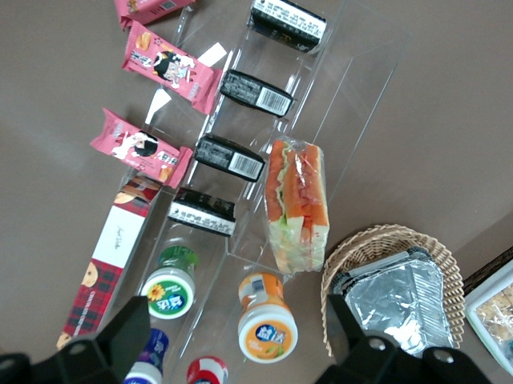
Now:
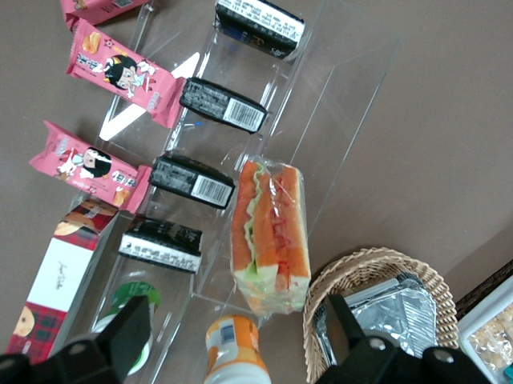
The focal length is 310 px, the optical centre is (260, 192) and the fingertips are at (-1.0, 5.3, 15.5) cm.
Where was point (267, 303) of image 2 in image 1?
[292, 257]
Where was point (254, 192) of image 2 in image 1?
[283, 164]
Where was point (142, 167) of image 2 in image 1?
[183, 148]
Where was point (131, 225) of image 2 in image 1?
[178, 195]
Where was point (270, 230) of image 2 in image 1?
[296, 193]
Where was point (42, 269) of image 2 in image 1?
[104, 231]
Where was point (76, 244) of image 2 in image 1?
[131, 211]
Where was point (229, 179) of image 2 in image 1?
[260, 157]
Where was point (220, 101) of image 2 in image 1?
[253, 89]
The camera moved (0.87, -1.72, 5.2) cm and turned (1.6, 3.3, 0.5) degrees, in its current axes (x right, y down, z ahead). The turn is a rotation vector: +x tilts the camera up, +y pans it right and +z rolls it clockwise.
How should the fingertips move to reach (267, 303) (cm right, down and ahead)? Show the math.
In image 1: (292, 257)
Lens distortion: small
Without the rotation = (292, 257) rotated by (-1.6, -3.3, -0.5) degrees = (275, 266)
Disparity in y = 266 - 303 = -37 px
Pixels from centre = 266 - 192 = 74 px
Depth = (focal length × move down - pixels from centre × move ahead) / disparity = (310 × (-1.72) - 74 × 5.2) / (-37) = (-533.2 - 384.8) / (-37) = -918 / (-37) = 24.8 cm
Right of the camera = (x - centre x) × depth / focal length = (267 - 260) × 24.8 / 310 = 0.6 cm
Down from the camera = (y - centre y) × depth / focal length = (303 - 192) × 24.8 / 310 = 8.9 cm
From the fingertips = (right, down, depth) - fingertips = (0.6, 8.9, 24.8) - (-1.0, 5.3, 15.5) = (1.6, 3.6, 9.3) cm
Between the fingers? no
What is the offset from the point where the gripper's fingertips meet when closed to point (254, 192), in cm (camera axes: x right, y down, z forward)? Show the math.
In image 1: (283, 164)
Lens distortion: small
Without the rotation = (283, 164) rotated by (-1.6, -3.3, -0.5) degrees = (265, 173)
Disparity in y = 173 - 192 = -19 px
Pixels from centre = 173 - 192 = -19 px
Depth = (focal length × move down - pixels from centre × move ahead) / disparity = (310 × (-1.72) - (-19) × 5.2) / (-19) = (-533.2 - (-98.8)) / (-19) = -434.4 / (-19) = 22.9 cm
Right of the camera = (x - centre x) × depth / focal length = (254 - 260) × 22.9 / 310 = -0.4 cm
Down from the camera = (y - centre y) × depth / focal length = (192 - 192) × 22.9 / 310 = 0.0 cm
From the fingertips = (right, down, depth) - fingertips = (-0.4, 0.0, 22.9) - (-1.0, 5.3, 15.5) = (0.6, -5.3, 7.4) cm
Between the fingers? no
